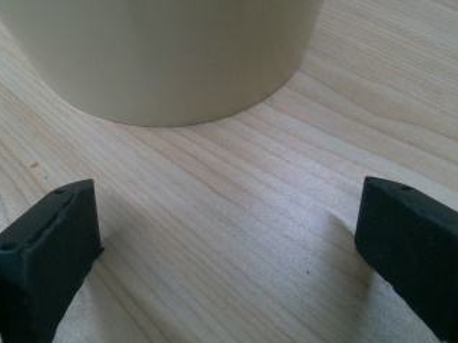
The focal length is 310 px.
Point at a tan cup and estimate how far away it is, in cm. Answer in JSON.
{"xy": [152, 62], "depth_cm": 9.3}
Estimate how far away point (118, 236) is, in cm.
10.0
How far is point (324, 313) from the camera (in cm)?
8.9
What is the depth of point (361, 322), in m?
0.09
